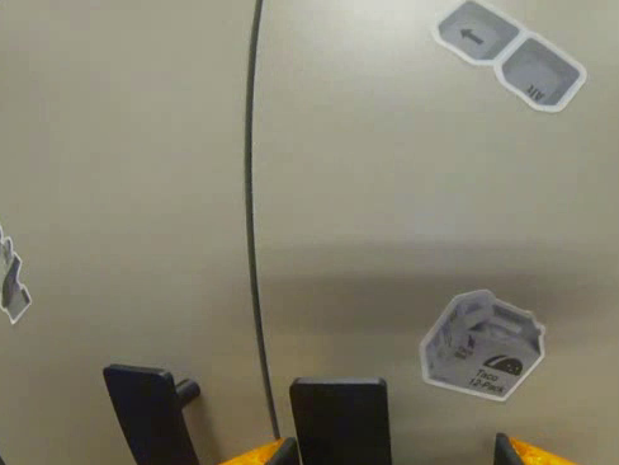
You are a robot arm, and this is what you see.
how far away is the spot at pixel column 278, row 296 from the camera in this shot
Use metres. 0.146 m
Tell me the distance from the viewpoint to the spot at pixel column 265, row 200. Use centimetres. 14.6 cm
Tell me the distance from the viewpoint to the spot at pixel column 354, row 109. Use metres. 0.140 m
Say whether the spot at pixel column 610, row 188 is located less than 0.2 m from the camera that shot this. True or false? True
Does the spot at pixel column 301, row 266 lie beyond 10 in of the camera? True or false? False
